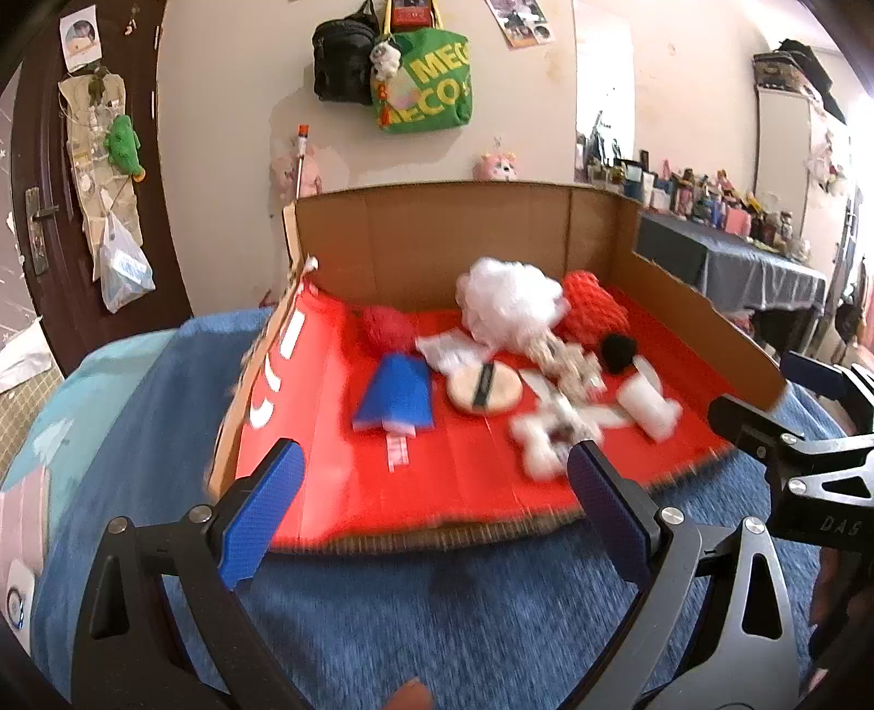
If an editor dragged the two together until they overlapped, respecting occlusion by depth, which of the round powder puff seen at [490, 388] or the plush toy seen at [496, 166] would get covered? the plush toy
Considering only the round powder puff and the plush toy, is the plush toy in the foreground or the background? the background
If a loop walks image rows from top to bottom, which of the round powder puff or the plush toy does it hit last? the round powder puff
